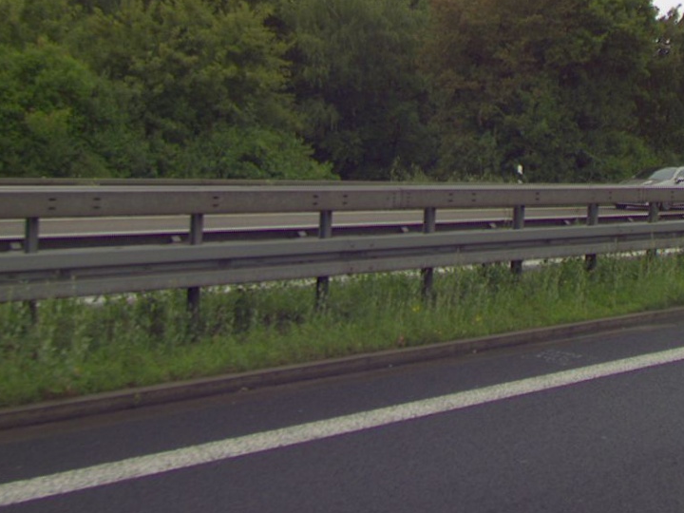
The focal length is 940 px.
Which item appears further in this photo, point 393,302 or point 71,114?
point 71,114

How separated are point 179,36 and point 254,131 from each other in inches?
134

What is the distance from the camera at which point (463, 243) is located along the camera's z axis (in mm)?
9138

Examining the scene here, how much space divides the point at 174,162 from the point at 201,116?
276cm

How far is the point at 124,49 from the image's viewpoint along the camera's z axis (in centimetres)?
2761

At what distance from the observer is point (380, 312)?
27.4ft

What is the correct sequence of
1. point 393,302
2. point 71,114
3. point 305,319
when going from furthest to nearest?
point 71,114 > point 393,302 > point 305,319

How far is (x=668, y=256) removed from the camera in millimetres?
11239

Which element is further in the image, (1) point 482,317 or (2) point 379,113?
(2) point 379,113

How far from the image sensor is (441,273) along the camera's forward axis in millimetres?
10301

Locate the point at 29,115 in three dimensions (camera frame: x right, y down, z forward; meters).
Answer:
(-7.44, -3.26, 22.65)

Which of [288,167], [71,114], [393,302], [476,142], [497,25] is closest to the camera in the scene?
[393,302]

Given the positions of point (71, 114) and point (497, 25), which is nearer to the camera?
point (71, 114)

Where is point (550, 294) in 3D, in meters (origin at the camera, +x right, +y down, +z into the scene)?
(2.12, 0.37, 9.52)

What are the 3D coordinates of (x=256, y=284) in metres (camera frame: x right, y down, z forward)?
(-0.78, 0.24, 8.67)

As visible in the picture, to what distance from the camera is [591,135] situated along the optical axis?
37932mm

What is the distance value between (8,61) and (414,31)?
24.4 meters

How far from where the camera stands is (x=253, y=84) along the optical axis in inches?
1135

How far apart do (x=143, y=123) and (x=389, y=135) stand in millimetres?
23089

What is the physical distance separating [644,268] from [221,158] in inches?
690

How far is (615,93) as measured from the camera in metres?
38.4

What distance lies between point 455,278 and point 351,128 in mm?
36879

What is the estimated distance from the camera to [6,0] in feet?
83.3
